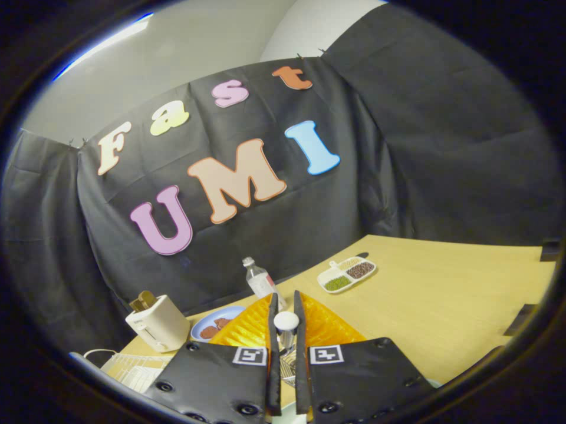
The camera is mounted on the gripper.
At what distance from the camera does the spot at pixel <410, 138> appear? Approximately 72.4 cm.
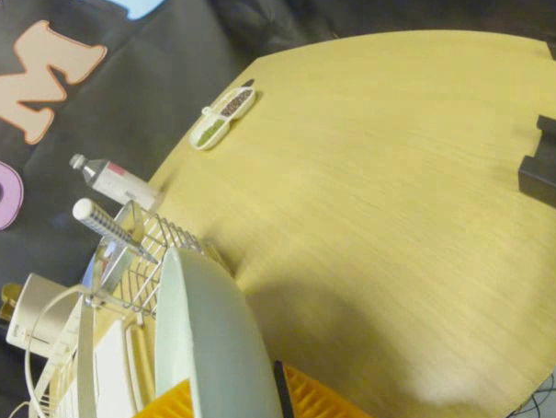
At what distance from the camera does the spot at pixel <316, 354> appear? Approximately 16.6 cm.
